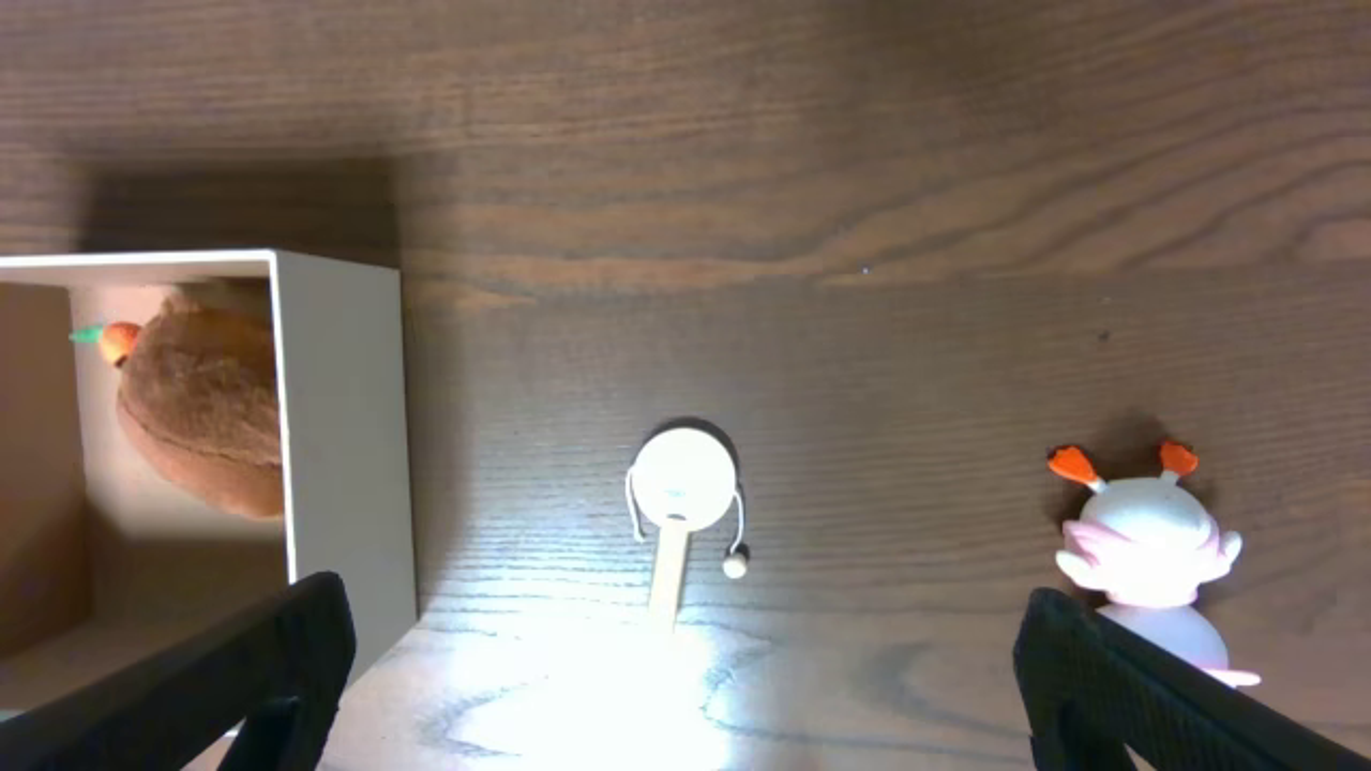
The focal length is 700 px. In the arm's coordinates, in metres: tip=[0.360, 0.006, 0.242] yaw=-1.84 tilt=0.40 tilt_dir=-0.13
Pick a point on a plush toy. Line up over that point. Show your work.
Plush toy: pixel (198, 407)
Going straight down, the gripper lands at: (712, 435)
Gap right in the picture ≈ -0.203 m
Gap up in the picture ≈ 0.018 m
Picture right, in the arm's axes = (cos(yaw), sin(yaw)) = (cos(-1.84), sin(-1.84)) = (-0.266, -0.964)
Picture up, in the arm's axes = (-sin(yaw), cos(yaw)) = (0.964, -0.266)
Move = gap right · picture right + gap up · picture up = -0.203 · (-0.266, -0.964) + 0.018 · (0.964, -0.266) = (0.071, 0.191) m
Target = tip + move = (0.360, 0.006) + (0.071, 0.191) = (0.431, 0.197) m
Length of the move = √(0.071² + 0.191²) = 0.204 m
Lined up before the move (within 0.02 m)? 0.204 ≥ 0.02, so no
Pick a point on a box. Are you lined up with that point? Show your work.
Box: pixel (131, 564)
Going straight down, the gripper lands at: (712, 435)
Gap right in the picture ≈ -0.313 m
Gap up in the picture ≈ -0.074 m
Picture right, in the arm's axes = (cos(yaw), sin(yaw)) = (cos(-1.84), sin(-1.84)) = (-0.266, -0.964)
Picture up, in the arm's axes = (-sin(yaw), cos(yaw)) = (0.964, -0.266)
Move = gap right · picture right + gap up · picture up = -0.313 · (-0.266, -0.964) + (-0.074) · (0.964, -0.266) = (0.012, 0.321) m
Target = tip + move = (0.360, 0.006) + (0.012, 0.321) = (0.372, 0.327) m
Length of the move = √(0.012² + 0.321²) = 0.321 m
Lined up (within 0.02 m)? 0.321 ≥ 0.02, so no
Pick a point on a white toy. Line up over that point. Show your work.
White toy: pixel (1149, 547)
Going straight down, the gripper lands at: (712, 435)
Gap right in the picture ≈ 0.188 m
Gap up in the picture ≈ -0.042 m
Picture right, in the arm's axes = (cos(yaw), sin(yaw)) = (cos(-1.84), sin(-1.84)) = (-0.266, -0.964)
Picture up, in the arm's axes = (-sin(yaw), cos(yaw)) = (0.964, -0.266)
Move = gap right · picture right + gap up · picture up = 0.188 · (-0.266, -0.964) + (-0.042) · (0.964, -0.266) = (-0.090, -0.170) m
Target = tip + move = (0.360, 0.006) + (-0.090, -0.170) = (0.270, -0.164) m
Length of the move = √((-0.090)² + (-0.170)²) = 0.192 m
Lined up before the move (within 0.02 m)? 0.192 ≥ 0.02, so no
